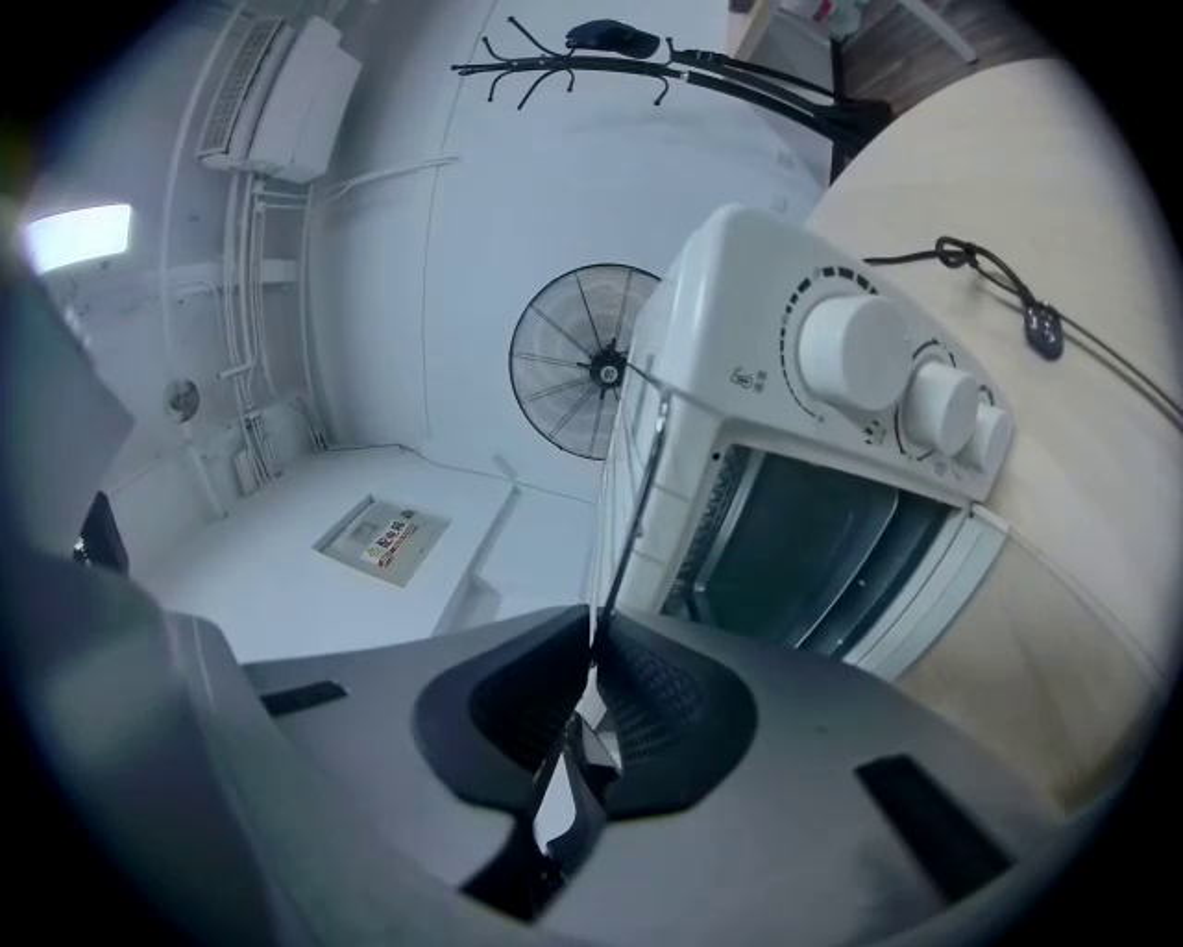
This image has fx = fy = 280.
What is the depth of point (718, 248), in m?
0.067
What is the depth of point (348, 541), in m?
1.094
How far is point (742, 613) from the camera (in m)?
0.313
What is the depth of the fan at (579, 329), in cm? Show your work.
Physical size ≈ 70.1 cm
Opposite edges: (546, 438), (599, 264)
Apparent size = √((599 - 546)² + (438 - 264)²) = 182 px
Distance from the camera = focal length × physical size / apparent size = 280 × 70.1 / 182 = 107.8 cm
